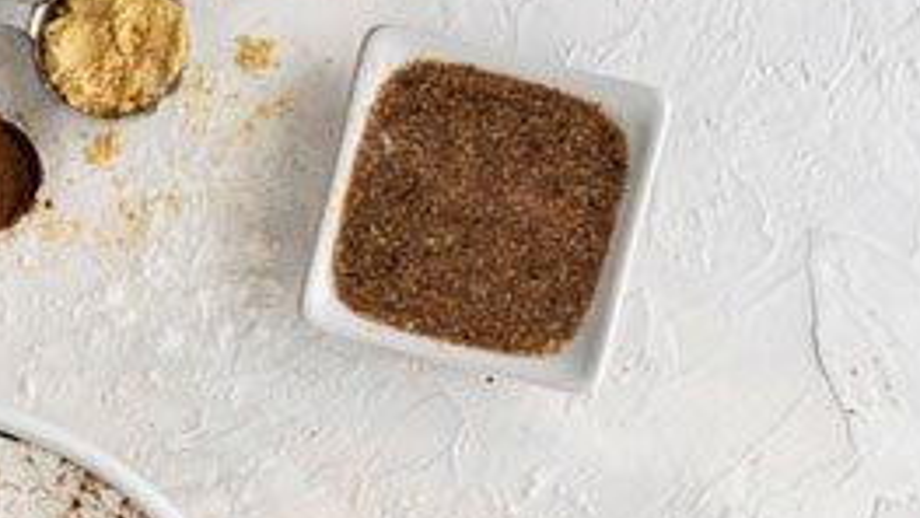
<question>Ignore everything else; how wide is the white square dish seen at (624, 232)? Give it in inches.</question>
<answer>It's about 3.3 inches across.</answer>
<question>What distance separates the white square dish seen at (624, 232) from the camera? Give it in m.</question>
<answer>The depth is 0.747 metres.</answer>
